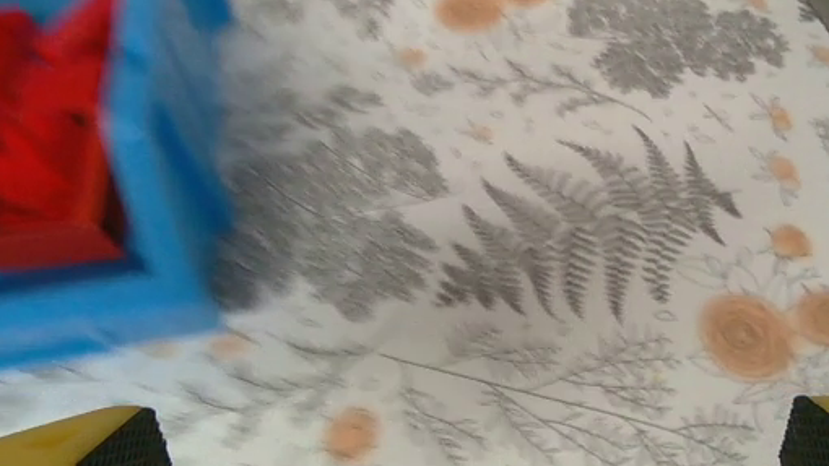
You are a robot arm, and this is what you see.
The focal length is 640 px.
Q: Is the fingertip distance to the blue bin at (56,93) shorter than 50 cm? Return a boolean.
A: True
